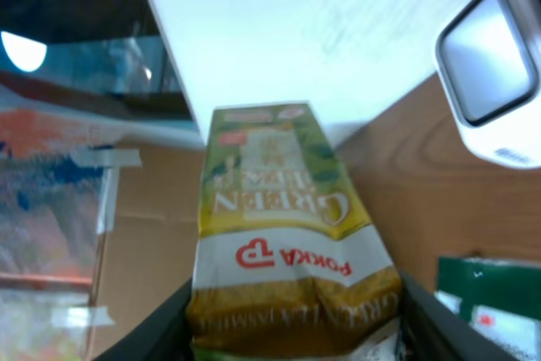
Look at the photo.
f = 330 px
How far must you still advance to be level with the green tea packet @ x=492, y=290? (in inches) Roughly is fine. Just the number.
6
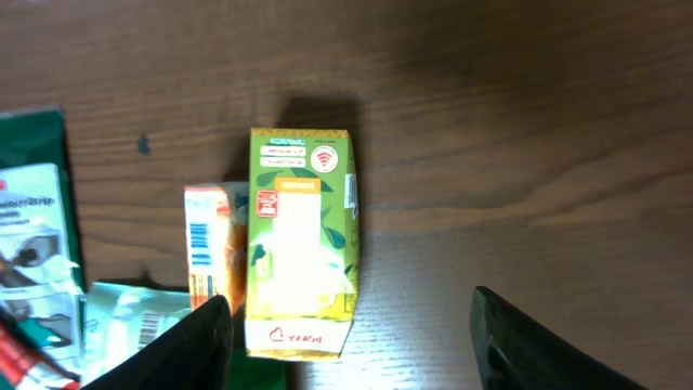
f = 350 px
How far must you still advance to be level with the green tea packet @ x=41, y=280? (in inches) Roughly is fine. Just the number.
5
